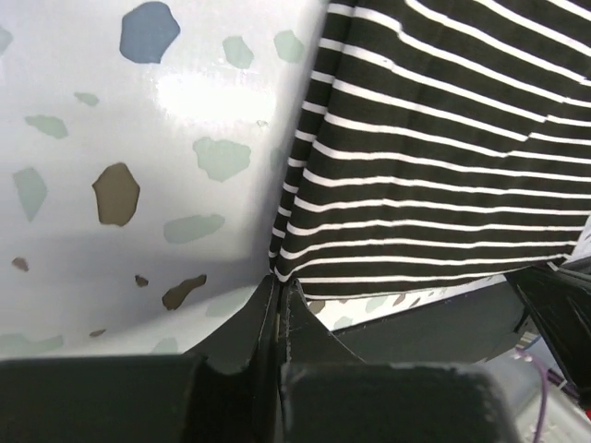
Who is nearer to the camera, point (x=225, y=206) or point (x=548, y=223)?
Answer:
point (x=225, y=206)
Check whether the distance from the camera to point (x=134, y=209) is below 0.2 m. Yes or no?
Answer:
yes
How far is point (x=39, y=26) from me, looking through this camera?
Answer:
0.077 m
